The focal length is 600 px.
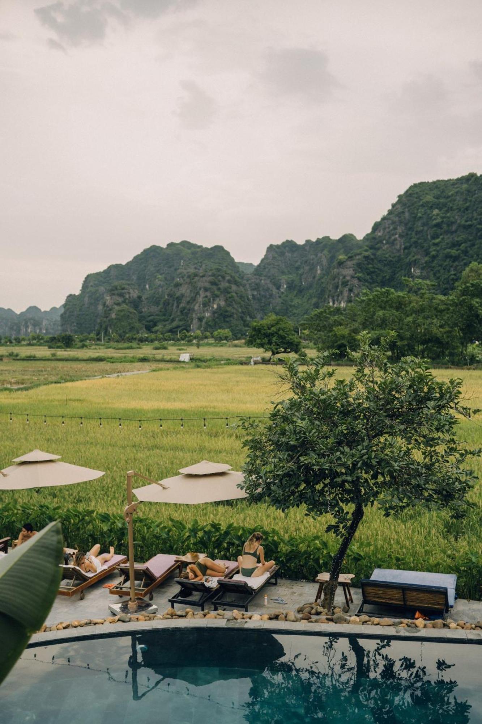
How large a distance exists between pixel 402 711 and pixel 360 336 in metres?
4.79

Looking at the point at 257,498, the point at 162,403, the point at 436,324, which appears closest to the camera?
the point at 257,498

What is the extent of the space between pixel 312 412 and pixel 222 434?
54.6 feet

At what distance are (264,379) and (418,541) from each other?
41.2m

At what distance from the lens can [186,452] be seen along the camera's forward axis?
2119cm

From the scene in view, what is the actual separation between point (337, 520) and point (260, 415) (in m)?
21.4

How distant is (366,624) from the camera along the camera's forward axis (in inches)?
318

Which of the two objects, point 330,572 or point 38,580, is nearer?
point 38,580

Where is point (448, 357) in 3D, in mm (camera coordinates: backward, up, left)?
(-65312, 531, -22612)

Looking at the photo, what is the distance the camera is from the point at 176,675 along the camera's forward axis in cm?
732

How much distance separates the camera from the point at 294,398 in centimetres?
917

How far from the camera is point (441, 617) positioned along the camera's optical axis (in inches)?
330

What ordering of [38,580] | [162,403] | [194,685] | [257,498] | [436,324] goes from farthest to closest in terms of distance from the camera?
[436,324] > [162,403] > [257,498] > [194,685] > [38,580]

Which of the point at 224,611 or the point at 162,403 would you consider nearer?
the point at 224,611

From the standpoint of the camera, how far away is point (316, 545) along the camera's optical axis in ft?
32.7

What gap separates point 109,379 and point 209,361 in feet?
85.5

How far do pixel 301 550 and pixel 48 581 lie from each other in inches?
365

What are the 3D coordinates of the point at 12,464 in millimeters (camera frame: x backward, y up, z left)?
(-19344, -3302, 7373)

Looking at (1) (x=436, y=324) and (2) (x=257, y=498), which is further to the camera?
(1) (x=436, y=324)

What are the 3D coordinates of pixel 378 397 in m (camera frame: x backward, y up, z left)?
(-8.48, -0.50, -1.94)

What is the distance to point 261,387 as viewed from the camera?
44.5 m

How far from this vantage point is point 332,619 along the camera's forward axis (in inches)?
327

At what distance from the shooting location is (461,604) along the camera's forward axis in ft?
29.3
